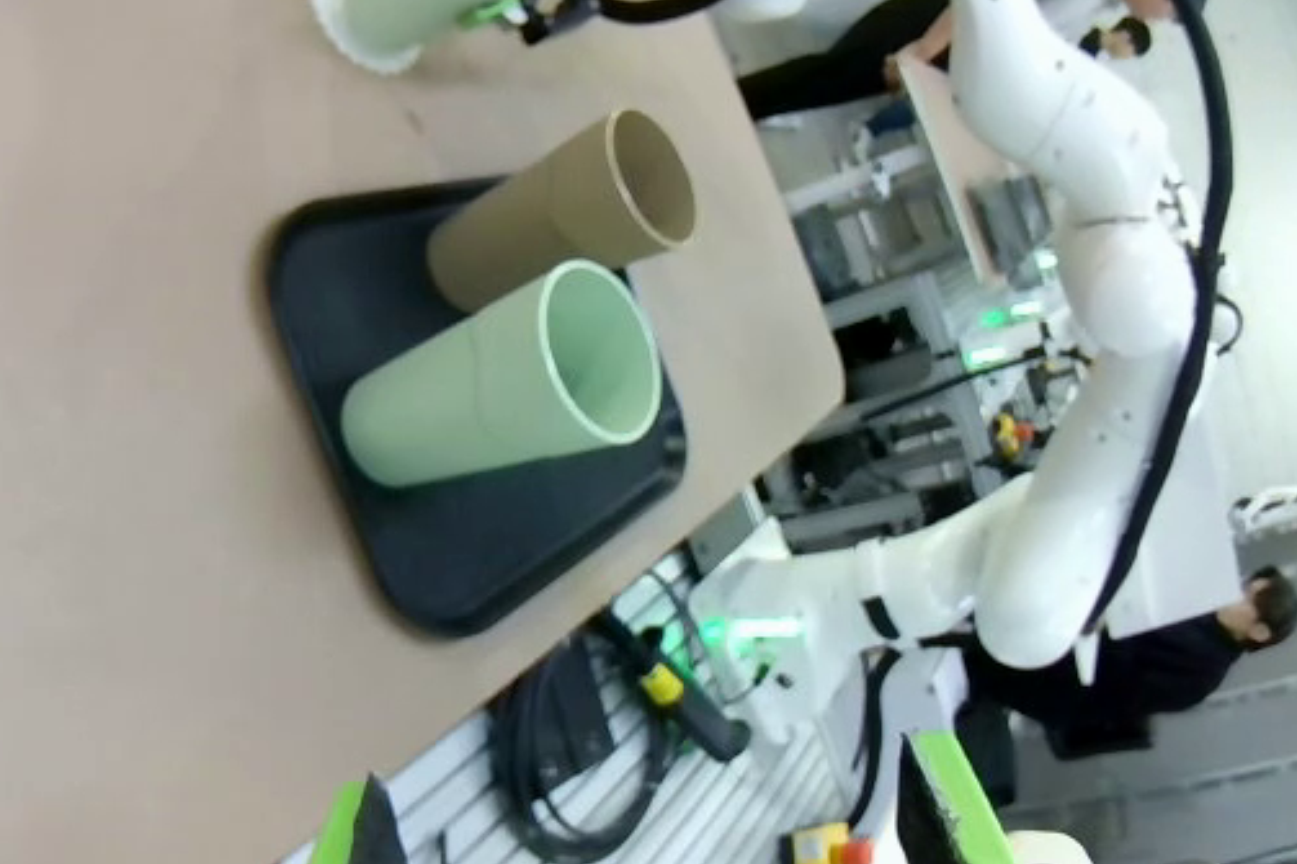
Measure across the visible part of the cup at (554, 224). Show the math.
Real size ≈ 16.9 cm
Opposite edges: (436, 283), (681, 161)
Size in pixels = √((681 - 436)² + (283 - 161)²) = 274 px
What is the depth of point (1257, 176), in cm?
328.6
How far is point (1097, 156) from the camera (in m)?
0.57
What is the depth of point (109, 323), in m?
0.40
